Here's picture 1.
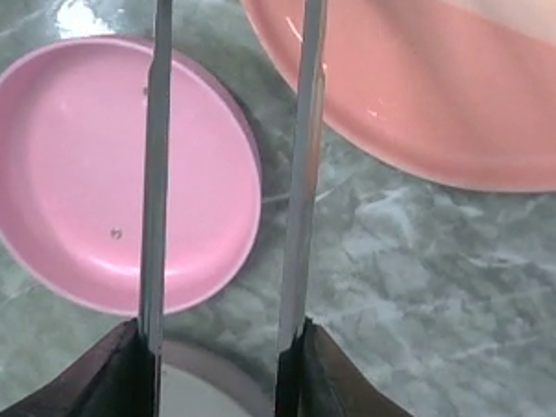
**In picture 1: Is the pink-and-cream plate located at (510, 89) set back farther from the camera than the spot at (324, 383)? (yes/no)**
Yes

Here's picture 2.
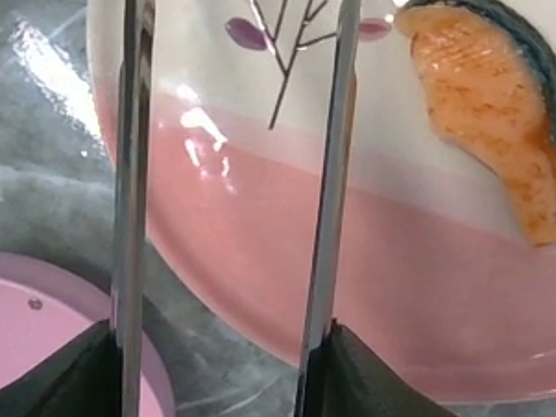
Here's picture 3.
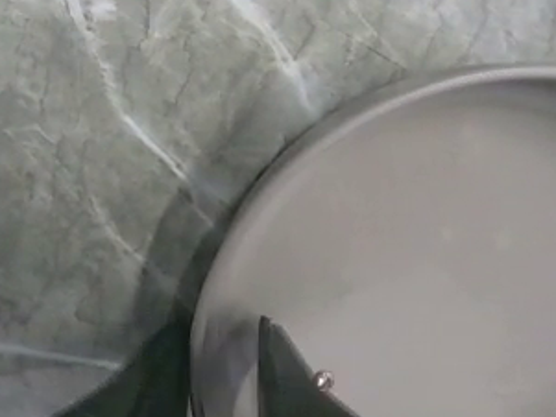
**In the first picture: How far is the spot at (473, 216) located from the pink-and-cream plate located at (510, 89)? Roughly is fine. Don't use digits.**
Five centimetres

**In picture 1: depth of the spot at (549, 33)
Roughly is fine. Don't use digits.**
Twenty-six centimetres

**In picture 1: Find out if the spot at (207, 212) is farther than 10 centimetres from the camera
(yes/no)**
Yes

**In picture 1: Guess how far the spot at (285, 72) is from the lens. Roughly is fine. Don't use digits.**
Twenty-seven centimetres

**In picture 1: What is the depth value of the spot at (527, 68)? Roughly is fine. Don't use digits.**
Twenty-six centimetres

